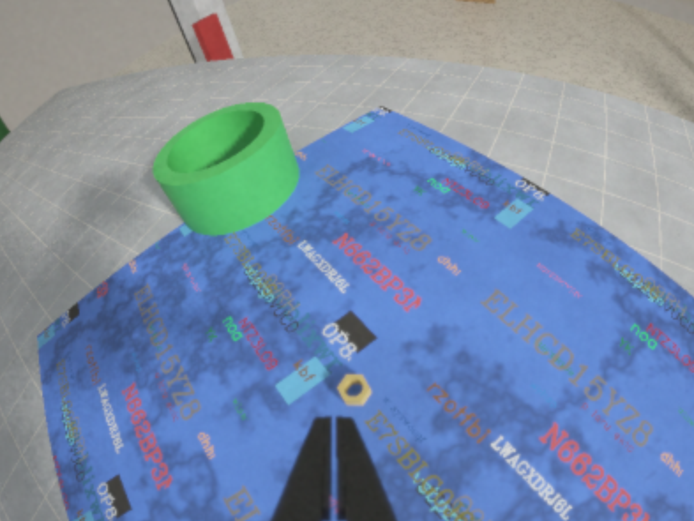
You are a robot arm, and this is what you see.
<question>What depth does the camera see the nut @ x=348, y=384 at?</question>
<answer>6.6 in</answer>
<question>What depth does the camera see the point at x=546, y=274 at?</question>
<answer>7.4 in</answer>
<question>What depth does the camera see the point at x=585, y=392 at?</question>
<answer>5.7 in</answer>
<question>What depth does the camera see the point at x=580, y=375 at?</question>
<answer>5.9 in</answer>
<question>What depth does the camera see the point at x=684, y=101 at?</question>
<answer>52.7 in</answer>
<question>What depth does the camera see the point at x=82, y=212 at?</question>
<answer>13.0 in</answer>
